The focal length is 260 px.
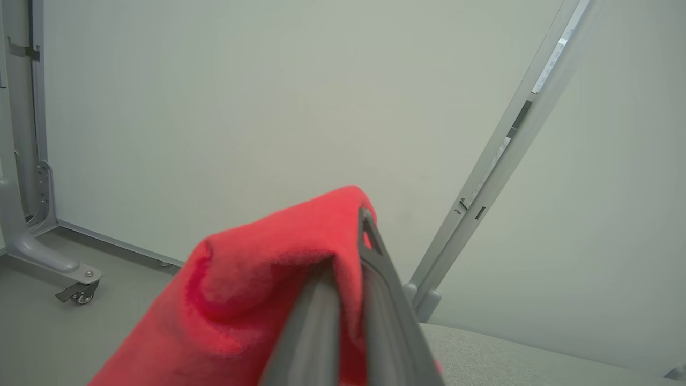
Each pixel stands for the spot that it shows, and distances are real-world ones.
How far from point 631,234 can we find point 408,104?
63.1 cm

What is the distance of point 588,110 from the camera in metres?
0.502

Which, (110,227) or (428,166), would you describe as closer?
(428,166)

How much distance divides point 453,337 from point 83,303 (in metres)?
0.788

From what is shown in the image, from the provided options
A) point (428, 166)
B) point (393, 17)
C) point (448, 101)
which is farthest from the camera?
point (428, 166)

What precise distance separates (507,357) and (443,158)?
373 mm

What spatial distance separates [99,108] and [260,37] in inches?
15.67

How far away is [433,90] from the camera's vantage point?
0.514m

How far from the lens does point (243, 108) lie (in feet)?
1.778

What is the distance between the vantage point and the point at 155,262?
757 mm

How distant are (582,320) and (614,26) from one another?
2.393ft

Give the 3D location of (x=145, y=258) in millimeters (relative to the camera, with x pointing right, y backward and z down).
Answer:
(-579, -757, 191)

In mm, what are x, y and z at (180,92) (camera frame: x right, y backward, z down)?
(-334, -534, -209)

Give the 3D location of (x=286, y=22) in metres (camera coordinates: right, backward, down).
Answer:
(-0.102, -0.474, -0.314)

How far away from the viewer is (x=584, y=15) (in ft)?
1.449

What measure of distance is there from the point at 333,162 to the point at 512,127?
38.3 centimetres

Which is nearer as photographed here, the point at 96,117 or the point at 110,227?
the point at 96,117

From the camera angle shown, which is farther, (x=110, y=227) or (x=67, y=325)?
(x=110, y=227)

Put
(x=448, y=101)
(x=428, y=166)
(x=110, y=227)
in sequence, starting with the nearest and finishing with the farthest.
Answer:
(x=448, y=101) < (x=428, y=166) < (x=110, y=227)

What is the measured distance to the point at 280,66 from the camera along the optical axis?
0.507 m

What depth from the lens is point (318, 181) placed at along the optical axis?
1.956ft

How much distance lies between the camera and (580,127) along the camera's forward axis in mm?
518

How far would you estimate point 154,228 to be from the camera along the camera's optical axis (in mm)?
661
